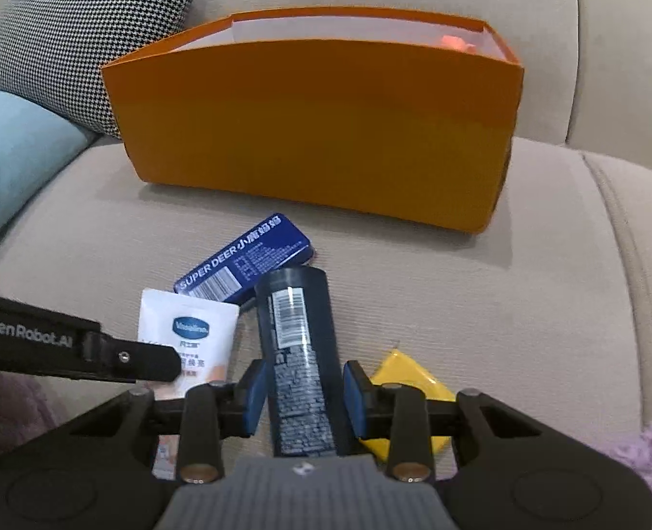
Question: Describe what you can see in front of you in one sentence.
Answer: A black gripper is in front of a dark cylindrical container, a white tube, a blue package and a yellow item lying on a pale sofa, with an open orange box behind them.

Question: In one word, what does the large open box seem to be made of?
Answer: Cardboard

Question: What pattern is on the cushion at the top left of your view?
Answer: Black-and-white houndstooth

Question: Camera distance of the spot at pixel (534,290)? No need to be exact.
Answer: 20 cm

